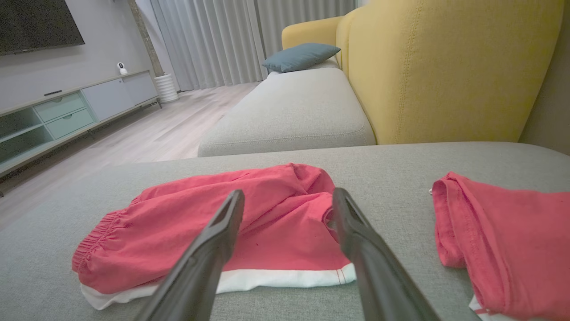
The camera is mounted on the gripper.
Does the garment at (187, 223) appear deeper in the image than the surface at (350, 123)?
no
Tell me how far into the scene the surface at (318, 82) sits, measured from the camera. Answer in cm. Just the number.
104.8
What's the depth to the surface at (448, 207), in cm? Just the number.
20.8
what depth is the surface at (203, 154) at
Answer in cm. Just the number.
69.2
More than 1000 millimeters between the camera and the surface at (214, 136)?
no
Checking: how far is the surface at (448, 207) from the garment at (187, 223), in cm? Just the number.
26.1
